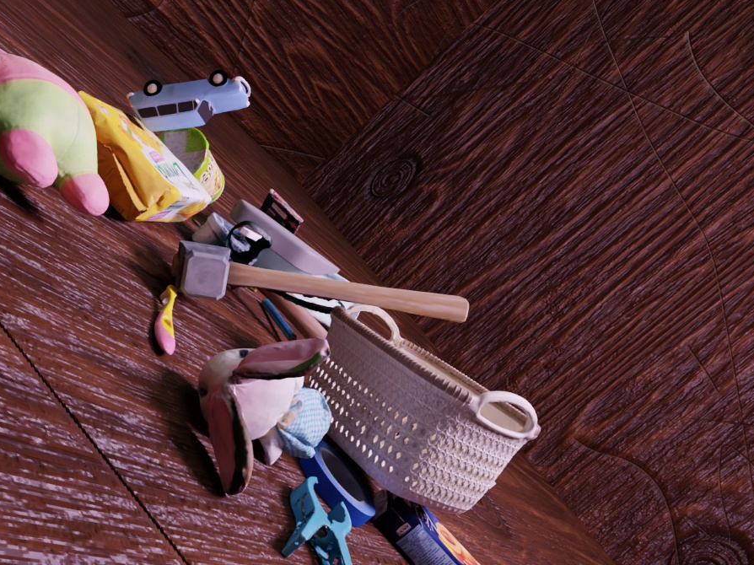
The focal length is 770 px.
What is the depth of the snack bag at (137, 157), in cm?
91.9
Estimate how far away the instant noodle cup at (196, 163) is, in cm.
118.1
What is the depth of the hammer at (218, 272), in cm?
83.0
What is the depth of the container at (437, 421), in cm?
83.2
